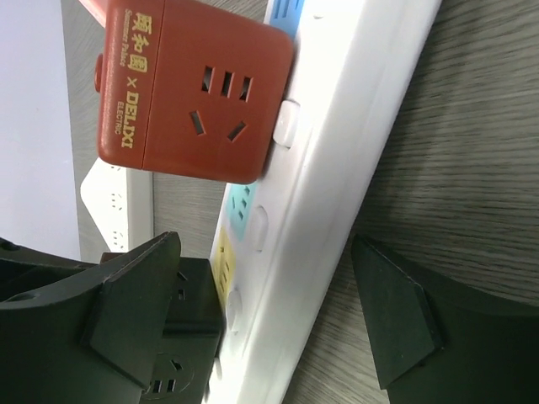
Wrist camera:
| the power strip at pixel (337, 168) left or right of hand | right |
